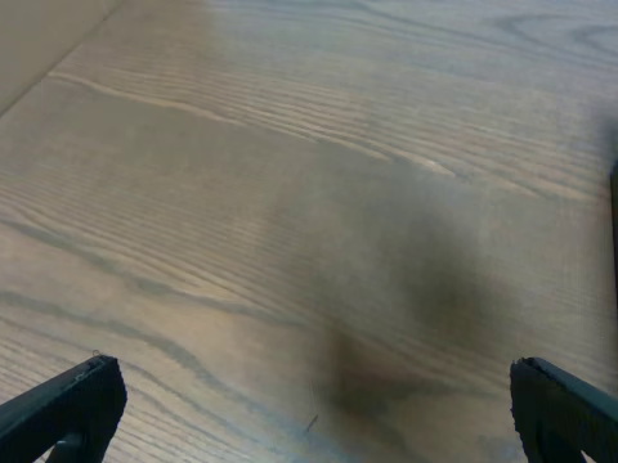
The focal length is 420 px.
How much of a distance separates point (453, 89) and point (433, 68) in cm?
4.0

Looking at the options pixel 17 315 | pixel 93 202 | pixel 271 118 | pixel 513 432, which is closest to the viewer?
pixel 513 432

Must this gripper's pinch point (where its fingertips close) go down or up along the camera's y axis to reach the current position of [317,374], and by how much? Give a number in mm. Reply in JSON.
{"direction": "down", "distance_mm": 70}

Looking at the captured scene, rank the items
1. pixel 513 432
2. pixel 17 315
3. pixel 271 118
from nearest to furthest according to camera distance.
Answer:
pixel 513 432
pixel 17 315
pixel 271 118

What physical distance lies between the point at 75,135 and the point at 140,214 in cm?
15.0

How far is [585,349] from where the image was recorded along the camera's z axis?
11.59 inches

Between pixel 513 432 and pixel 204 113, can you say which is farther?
pixel 204 113

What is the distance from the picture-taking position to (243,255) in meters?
0.361

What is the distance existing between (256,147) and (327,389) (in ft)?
0.808

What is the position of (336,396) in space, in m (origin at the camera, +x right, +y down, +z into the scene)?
(0.019, 0.117, 0.294)

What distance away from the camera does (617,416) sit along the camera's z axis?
0.066 metres

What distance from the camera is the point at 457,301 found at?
1.057 feet

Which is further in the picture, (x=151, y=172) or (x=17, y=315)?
(x=151, y=172)

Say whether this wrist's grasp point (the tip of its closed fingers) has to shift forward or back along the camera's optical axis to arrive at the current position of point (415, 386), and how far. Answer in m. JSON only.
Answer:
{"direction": "forward", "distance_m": 0.198}

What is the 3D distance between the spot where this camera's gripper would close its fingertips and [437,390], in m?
0.228

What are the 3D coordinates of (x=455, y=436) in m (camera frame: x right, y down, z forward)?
(0.097, 0.136, 0.274)

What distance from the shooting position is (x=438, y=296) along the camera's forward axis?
1.069ft

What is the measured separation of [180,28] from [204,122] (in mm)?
191

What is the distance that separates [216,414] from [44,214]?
0.873 feet

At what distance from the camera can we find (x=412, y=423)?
11.05 inches

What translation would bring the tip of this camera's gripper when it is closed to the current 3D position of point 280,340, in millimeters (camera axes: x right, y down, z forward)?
(-22, 49, 224)

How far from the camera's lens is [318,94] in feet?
1.512

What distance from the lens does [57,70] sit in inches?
20.81

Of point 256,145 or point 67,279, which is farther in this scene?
point 256,145

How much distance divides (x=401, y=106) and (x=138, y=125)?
28.6cm

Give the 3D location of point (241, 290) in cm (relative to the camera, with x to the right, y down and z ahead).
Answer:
(-5.5, 4.8, 34.4)

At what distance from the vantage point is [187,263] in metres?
0.362
